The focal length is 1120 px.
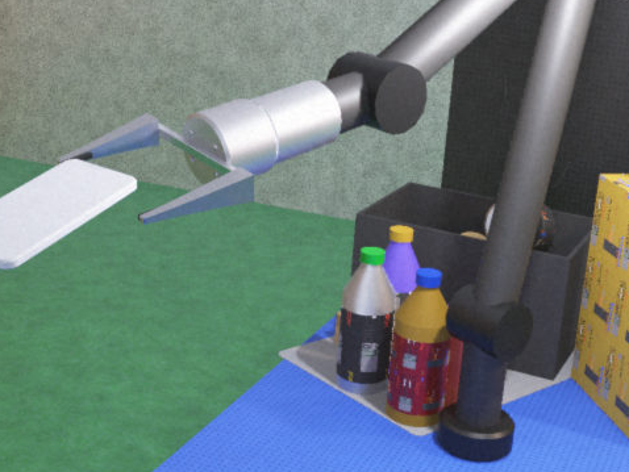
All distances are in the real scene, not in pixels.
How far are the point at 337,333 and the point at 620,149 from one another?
0.69 meters

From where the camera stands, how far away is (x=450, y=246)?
148.8cm

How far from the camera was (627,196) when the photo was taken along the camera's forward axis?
1330mm

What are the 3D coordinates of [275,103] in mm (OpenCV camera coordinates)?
(-33, -114, 963)

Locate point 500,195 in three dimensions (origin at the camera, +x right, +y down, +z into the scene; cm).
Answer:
(20.3, -4.4, 121.7)

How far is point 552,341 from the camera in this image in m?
1.46

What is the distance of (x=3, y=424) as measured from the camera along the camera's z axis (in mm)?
2691

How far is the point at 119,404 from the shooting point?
2818 mm

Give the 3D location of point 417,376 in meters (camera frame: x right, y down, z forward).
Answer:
(0.120, 0.163, 1.310)

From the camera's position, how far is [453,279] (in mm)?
1499

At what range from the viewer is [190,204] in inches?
33.98

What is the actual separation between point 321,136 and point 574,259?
0.58m

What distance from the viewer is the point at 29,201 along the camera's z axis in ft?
2.82

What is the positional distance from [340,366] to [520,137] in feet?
1.28

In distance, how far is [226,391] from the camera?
292.1 cm

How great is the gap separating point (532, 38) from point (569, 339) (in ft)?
2.07

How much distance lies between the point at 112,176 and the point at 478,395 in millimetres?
545
